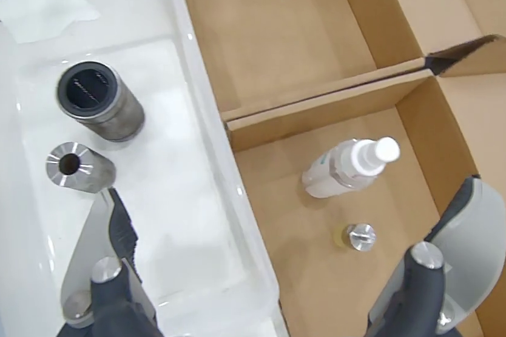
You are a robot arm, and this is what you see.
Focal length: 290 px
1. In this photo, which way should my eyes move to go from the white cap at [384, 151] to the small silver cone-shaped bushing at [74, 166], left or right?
left
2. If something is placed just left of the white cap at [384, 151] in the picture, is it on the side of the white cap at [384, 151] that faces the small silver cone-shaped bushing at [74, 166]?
yes
